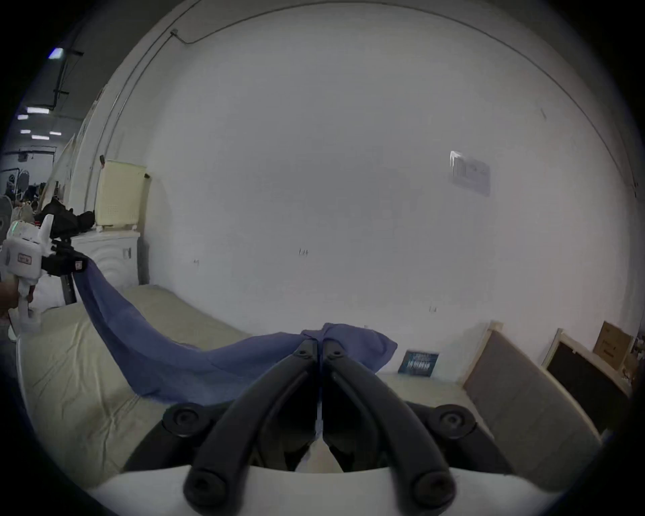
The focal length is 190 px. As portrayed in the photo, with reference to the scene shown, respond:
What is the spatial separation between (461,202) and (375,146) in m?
0.465

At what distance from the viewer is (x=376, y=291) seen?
0.805 metres

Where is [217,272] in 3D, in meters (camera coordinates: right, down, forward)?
(-0.579, 0.078, 0.951)

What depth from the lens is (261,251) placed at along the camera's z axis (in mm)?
884

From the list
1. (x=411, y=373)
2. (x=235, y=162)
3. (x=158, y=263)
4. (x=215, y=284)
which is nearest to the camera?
(x=411, y=373)

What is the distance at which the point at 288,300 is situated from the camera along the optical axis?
0.883m

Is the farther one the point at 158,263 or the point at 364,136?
the point at 158,263

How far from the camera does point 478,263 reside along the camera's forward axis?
697mm

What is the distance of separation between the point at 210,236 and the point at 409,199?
1.018 metres

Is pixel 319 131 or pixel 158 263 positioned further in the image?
pixel 158 263

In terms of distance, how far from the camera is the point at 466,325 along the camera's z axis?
2.406 feet

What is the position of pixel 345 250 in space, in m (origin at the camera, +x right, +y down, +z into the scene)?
(0.098, -0.033, 0.811)

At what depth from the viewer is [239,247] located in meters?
0.906

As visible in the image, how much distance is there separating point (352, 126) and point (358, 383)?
95.2cm

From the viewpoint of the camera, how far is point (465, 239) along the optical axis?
70.2 centimetres

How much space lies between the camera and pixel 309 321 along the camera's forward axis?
34.43 inches

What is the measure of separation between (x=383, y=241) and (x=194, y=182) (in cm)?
111.4

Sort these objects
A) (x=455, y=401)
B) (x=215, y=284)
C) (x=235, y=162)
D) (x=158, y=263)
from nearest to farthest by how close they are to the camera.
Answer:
(x=455, y=401) → (x=235, y=162) → (x=215, y=284) → (x=158, y=263)

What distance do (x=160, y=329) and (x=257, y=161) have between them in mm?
941

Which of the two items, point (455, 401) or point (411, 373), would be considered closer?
point (455, 401)

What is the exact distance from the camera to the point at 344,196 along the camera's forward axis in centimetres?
78.7

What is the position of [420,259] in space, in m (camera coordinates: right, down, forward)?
(0.420, 0.005, 0.755)

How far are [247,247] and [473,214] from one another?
3.595ft
